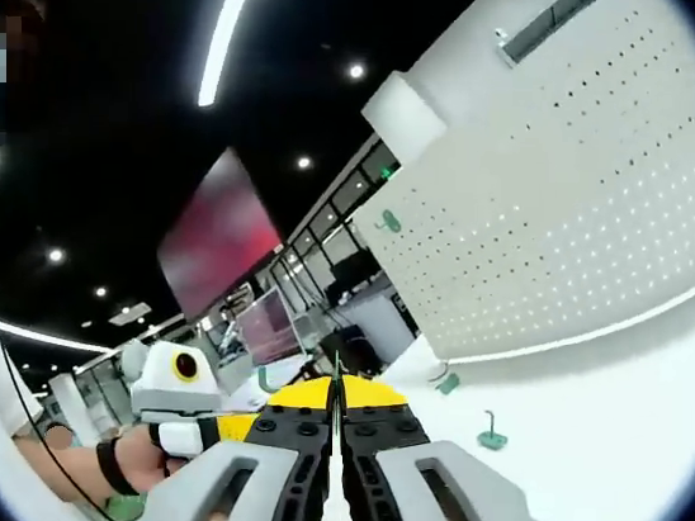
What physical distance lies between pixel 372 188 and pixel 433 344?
12.994ft

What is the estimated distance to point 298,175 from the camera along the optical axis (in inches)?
159.16

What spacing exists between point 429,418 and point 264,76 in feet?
8.668

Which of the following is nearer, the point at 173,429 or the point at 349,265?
the point at 173,429

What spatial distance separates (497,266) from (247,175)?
637 millimetres

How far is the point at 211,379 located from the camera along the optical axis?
19.9 cm

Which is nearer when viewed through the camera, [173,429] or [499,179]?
[173,429]

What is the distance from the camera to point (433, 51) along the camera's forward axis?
2.116 meters

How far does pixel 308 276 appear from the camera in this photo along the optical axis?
221.18 inches

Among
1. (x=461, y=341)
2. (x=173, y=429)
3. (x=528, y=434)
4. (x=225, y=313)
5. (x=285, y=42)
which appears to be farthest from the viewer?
(x=225, y=313)

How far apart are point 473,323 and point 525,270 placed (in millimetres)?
146

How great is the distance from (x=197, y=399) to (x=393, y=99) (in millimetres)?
3034

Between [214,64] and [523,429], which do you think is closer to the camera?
[523,429]

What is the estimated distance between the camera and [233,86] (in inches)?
73.14

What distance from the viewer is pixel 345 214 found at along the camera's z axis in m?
4.851

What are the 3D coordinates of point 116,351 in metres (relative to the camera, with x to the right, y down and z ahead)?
(-4.959, 2.043, 3.919)

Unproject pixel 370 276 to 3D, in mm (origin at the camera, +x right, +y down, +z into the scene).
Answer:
(288, 203, 3276)

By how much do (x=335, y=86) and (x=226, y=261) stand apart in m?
2.667

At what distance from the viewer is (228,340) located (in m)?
4.418

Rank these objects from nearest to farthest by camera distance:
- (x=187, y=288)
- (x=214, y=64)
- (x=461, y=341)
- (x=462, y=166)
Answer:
(x=462, y=166) → (x=461, y=341) → (x=187, y=288) → (x=214, y=64)

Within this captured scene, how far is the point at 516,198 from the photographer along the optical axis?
293mm

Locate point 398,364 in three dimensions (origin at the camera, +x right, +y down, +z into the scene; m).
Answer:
(0.136, 0.274, 0.660)

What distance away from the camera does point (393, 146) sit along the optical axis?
2772 mm
